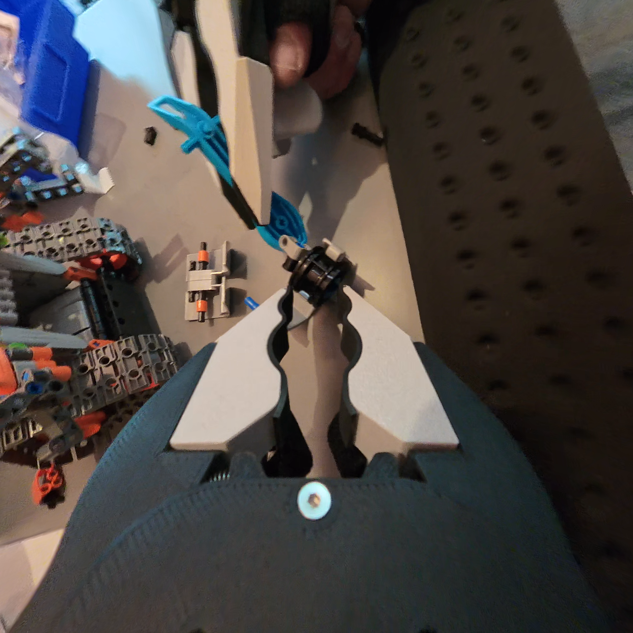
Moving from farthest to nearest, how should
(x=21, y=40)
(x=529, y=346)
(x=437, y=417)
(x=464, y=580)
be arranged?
(x=21, y=40)
(x=529, y=346)
(x=437, y=417)
(x=464, y=580)

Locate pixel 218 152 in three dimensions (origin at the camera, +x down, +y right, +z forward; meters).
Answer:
(-0.080, -0.048, 0.130)

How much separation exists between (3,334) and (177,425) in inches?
5.90

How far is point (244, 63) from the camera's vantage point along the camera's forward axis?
10.6cm

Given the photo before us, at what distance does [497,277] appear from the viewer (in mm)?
129

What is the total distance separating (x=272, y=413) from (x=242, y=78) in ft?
0.426

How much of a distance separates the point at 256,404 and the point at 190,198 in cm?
22.9

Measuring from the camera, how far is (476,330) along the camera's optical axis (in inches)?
5.06

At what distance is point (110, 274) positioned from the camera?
0.716 ft

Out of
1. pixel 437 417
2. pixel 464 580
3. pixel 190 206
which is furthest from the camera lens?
pixel 190 206

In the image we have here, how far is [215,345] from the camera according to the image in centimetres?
9.3

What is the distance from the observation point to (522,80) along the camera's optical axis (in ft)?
0.456

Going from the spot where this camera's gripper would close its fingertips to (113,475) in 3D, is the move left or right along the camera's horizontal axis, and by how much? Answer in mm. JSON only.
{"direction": "left", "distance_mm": 43}

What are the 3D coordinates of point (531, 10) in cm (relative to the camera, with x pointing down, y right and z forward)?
(-16.5, 11.6, 14.3)

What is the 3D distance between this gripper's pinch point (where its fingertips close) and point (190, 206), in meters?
0.161

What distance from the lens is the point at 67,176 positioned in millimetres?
163

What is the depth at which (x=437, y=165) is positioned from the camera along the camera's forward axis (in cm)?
14.6

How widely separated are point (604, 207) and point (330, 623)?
178 millimetres

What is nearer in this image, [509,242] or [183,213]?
[509,242]

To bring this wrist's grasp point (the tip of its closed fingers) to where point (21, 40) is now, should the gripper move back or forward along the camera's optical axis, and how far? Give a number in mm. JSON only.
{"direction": "forward", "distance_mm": 114}

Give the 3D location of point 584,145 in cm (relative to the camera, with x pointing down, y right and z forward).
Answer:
(-8.1, 12.7, 12.6)

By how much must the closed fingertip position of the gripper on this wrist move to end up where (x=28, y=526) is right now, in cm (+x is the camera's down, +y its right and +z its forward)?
(20.7, -26.3, 9.1)

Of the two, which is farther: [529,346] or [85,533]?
[529,346]

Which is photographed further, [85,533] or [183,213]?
[183,213]

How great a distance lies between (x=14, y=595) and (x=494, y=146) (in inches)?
19.48

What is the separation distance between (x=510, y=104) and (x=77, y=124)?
0.420 meters

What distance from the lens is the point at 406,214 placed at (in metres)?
0.155
